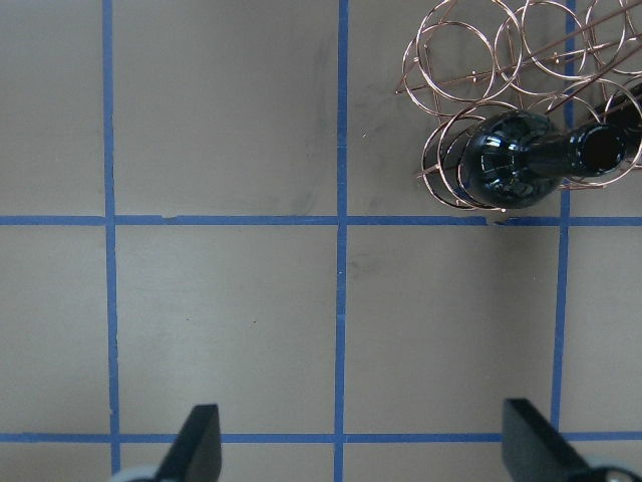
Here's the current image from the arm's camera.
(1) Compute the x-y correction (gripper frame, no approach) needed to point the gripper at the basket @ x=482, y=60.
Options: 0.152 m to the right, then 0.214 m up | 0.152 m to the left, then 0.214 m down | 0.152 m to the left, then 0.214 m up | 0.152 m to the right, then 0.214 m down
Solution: 0.152 m to the right, then 0.214 m up
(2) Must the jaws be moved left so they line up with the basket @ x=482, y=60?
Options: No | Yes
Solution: No
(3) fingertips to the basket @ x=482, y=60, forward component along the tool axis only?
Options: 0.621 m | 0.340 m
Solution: 0.340 m
